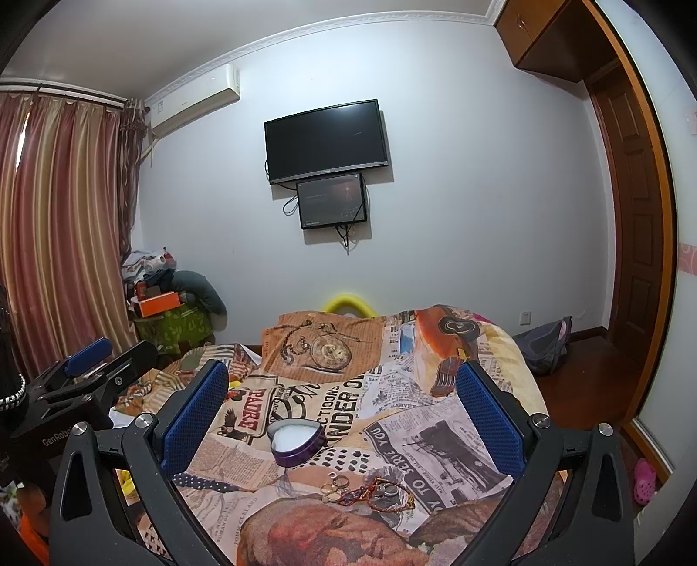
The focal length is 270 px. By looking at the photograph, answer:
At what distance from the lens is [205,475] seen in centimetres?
32.5

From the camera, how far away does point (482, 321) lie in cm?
82.7

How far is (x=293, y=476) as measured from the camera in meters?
0.307

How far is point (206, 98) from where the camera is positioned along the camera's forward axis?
1411mm

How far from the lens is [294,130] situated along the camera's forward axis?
1450 millimetres

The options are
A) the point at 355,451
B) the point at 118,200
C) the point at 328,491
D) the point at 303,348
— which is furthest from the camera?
the point at 118,200

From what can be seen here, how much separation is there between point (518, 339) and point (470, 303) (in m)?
0.414

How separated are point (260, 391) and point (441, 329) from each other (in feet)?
1.962

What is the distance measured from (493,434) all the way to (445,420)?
398 mm

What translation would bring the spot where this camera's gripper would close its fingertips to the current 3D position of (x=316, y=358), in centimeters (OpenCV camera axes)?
(-7.1, 17.8, 66.5)

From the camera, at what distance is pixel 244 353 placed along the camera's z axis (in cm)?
116.9

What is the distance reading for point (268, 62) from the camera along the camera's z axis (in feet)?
4.637

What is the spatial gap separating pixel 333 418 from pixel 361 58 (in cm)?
198.3

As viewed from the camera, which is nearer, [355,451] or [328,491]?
[328,491]

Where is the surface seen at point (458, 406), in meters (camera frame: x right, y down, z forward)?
(0.223, 0.223, 0.435)

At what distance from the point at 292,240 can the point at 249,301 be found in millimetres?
537

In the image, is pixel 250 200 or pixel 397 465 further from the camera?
pixel 250 200

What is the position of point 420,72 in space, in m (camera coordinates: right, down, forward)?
(0.526, -1.410, 1.277)

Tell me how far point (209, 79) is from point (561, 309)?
3.075 meters

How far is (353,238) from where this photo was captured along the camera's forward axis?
1610 mm

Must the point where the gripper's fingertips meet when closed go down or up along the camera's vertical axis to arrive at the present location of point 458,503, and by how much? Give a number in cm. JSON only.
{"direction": "down", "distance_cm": 22.7}

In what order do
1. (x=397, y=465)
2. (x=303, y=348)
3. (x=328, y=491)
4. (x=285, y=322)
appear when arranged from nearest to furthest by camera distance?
1. (x=328, y=491)
2. (x=397, y=465)
3. (x=303, y=348)
4. (x=285, y=322)

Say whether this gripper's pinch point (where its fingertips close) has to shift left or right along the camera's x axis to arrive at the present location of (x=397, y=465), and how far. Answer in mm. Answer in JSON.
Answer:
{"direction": "right", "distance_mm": 79}

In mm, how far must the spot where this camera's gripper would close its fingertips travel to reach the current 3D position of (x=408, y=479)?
275

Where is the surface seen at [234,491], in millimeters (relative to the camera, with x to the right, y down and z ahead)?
(-154, 298, 288)

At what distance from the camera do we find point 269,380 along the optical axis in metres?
0.722

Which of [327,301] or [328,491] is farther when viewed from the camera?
[327,301]
